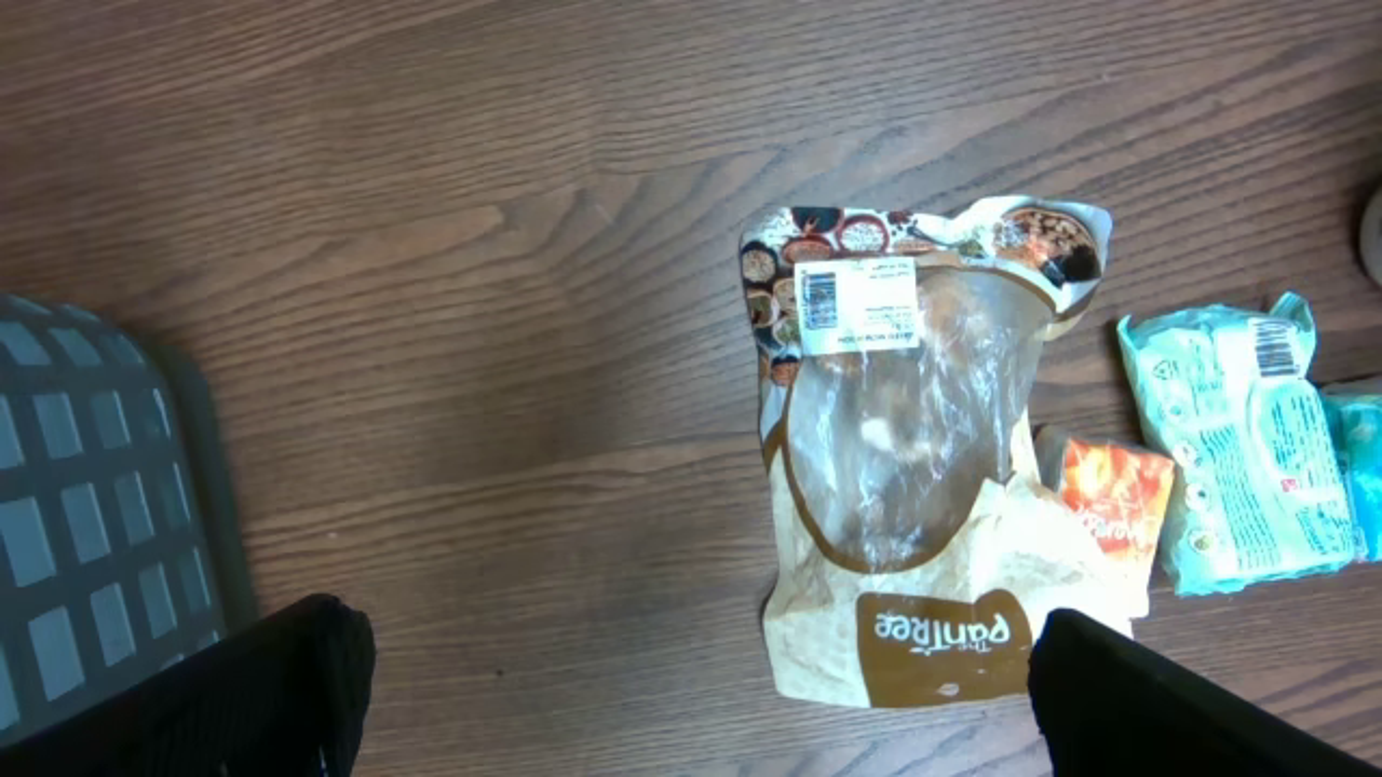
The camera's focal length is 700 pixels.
Determine the 3D coordinates of the teal packet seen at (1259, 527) in the camera frame, defined as x forward, y left, z up, and express them in centimeters. Answer: (29.0, -23.7, -5.7)
Locate the white label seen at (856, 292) in 3D relative to the camera. Output x, y, z in centimeters, where the axes are x forward, y left, z up. Answer: (28.6, -6.6, 4.0)
